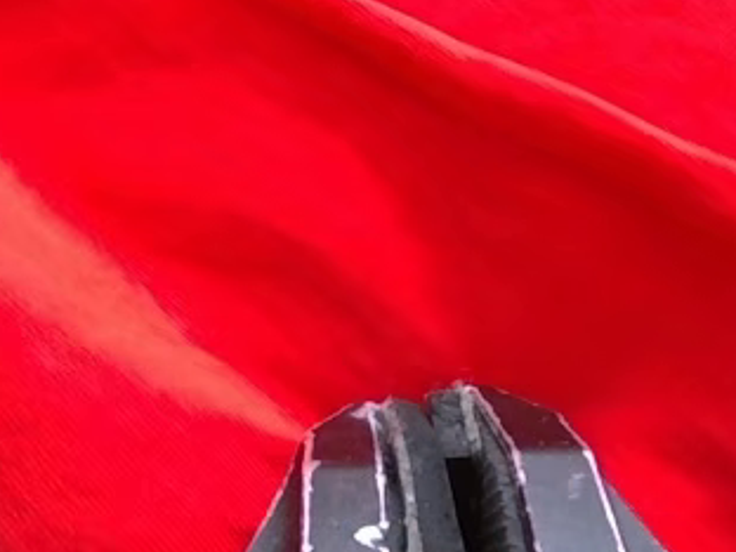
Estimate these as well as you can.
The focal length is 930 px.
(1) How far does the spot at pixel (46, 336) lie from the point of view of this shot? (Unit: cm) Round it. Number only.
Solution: 10
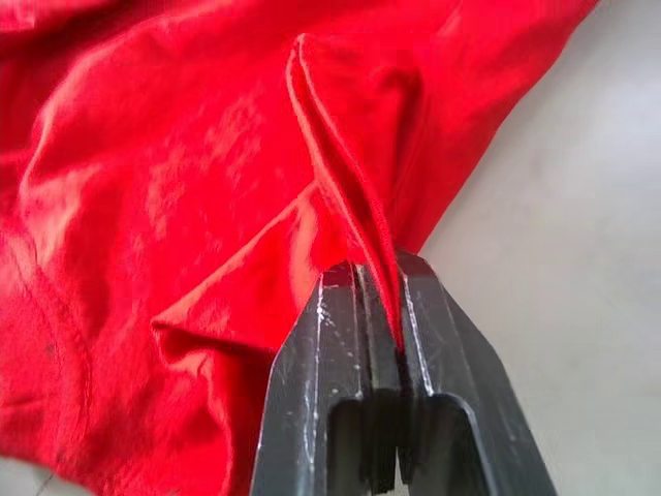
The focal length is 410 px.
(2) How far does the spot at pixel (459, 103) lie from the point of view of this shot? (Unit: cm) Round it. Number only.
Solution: 12
